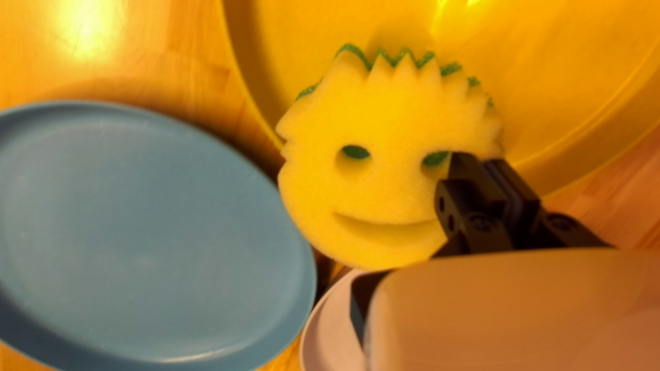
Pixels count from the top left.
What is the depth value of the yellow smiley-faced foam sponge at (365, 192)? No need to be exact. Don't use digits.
six inches
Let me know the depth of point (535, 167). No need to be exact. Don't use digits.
nine inches
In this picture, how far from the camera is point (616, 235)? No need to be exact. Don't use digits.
eleven inches
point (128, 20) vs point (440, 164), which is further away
point (128, 20)
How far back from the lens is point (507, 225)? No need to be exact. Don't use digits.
five inches
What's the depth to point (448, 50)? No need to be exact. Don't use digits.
eight inches
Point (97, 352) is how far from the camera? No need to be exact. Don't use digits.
twelve inches
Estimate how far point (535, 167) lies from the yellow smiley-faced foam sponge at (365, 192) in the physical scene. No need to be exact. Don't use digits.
five inches
